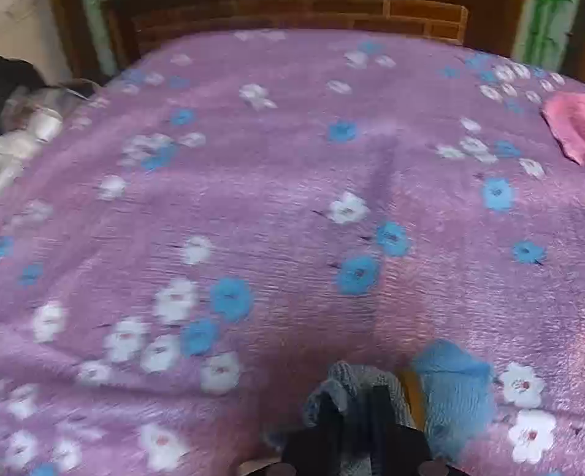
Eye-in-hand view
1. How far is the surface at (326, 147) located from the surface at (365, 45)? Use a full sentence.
From the surface at (326, 147) to the surface at (365, 45) it is 8.5 in.
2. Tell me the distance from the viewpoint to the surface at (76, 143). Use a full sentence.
The range from the camera to the surface at (76, 143) is 12.9 in.
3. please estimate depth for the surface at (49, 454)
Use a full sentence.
The surface at (49, 454) has a depth from the camera of 5.4 in.
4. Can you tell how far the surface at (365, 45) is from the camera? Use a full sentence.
The depth at the surface at (365, 45) is 15.7 in.
